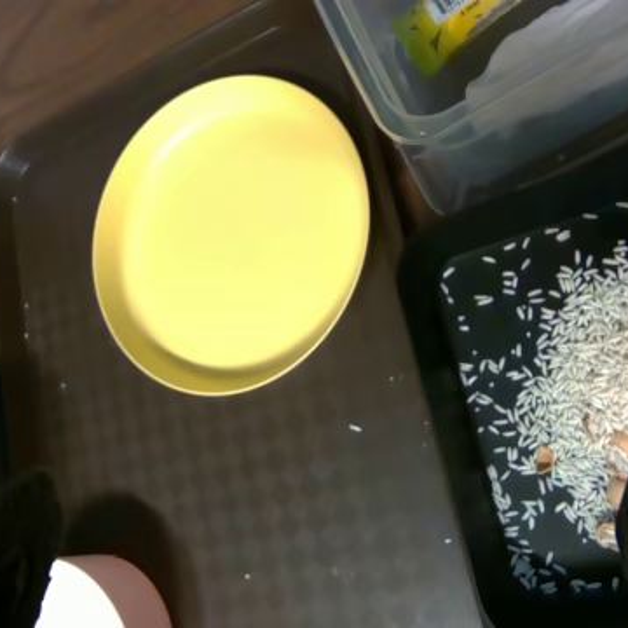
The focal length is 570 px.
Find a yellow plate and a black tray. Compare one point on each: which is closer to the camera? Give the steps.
Yellow plate: at (229, 238), depth ≈ 33.7 cm
Black tray: at (625, 175), depth ≈ 25.6 cm
Compare the depths: 25.6 < 33.7
Closer: black tray
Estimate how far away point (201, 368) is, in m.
0.332
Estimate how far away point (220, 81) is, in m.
0.335
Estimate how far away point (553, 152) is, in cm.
26.9
